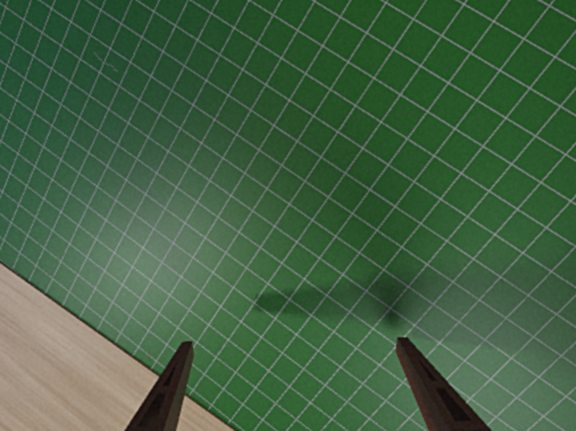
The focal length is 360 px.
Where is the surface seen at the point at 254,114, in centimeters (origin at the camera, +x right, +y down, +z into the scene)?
(-1.4, -3.9, 14.1)

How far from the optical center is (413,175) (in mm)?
133

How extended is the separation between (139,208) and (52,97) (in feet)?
0.210

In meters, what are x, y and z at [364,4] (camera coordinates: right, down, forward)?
(0.026, -0.073, 0.128)

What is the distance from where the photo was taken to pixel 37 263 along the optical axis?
0.566ft

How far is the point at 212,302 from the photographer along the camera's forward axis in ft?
0.514

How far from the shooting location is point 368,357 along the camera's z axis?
14.7 cm

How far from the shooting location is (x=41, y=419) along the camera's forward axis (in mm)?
186

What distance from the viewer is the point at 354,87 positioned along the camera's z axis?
13.2cm

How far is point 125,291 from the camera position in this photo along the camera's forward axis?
0.541 ft

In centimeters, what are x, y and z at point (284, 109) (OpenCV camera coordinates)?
(-0.2, -4.1, 13.8)

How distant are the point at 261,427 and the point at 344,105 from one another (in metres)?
0.143

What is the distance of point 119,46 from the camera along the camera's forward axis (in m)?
0.147

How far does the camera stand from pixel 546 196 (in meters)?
0.126
